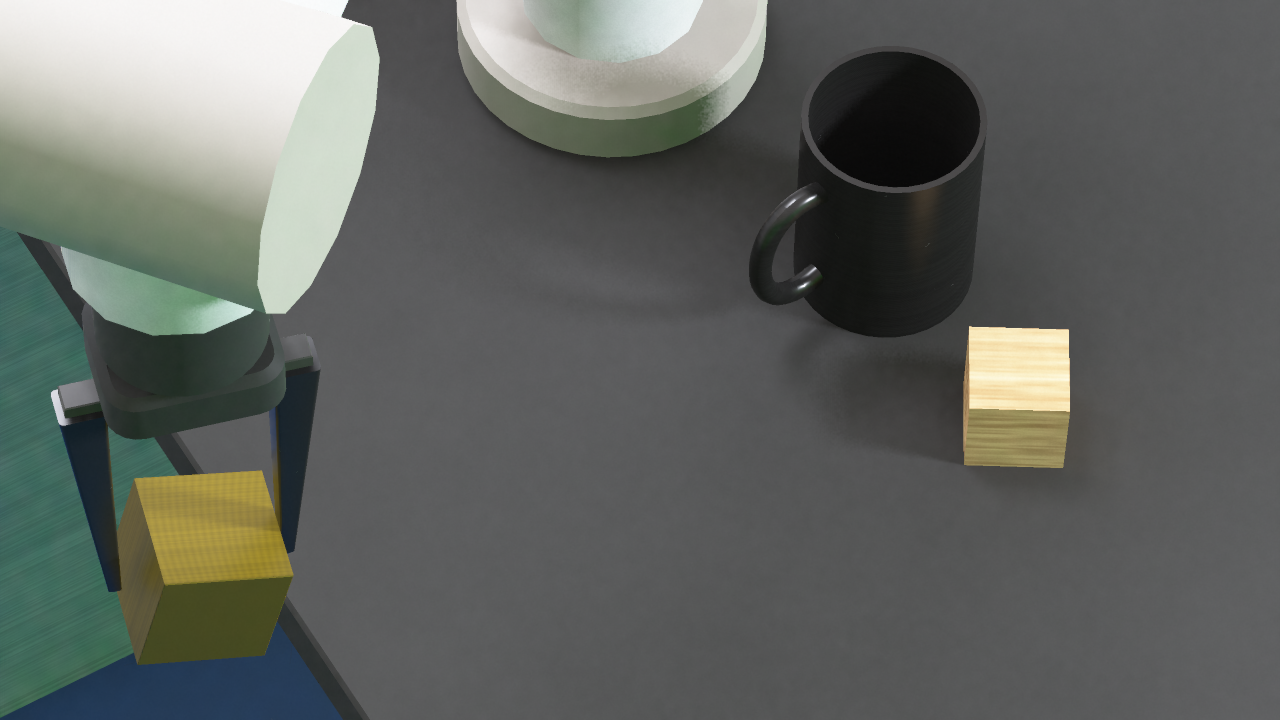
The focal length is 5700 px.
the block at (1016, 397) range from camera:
2.41 metres
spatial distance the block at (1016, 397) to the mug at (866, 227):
0.10 metres
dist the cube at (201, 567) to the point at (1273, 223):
0.59 metres
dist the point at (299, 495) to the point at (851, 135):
0.42 metres
